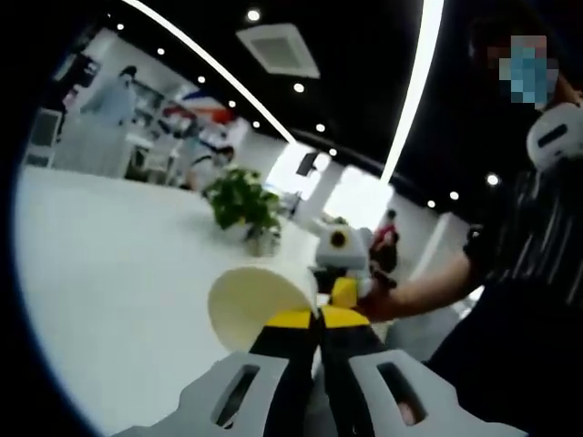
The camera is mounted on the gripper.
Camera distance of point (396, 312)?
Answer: 0.306 meters
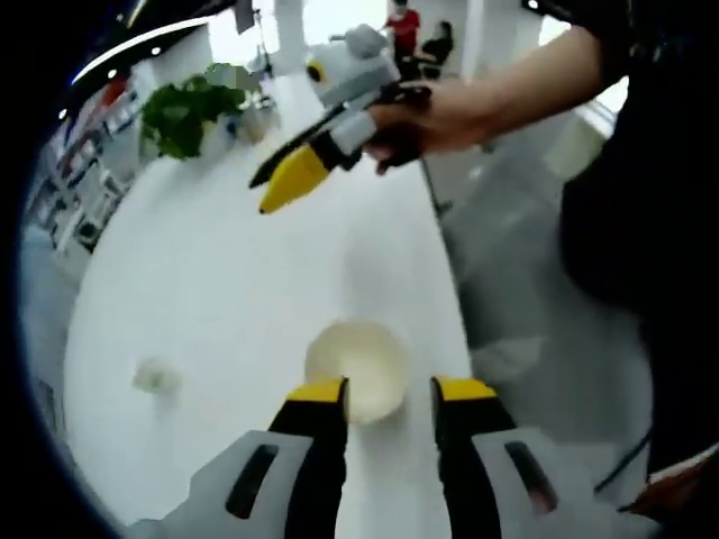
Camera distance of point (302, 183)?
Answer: 0.132 meters
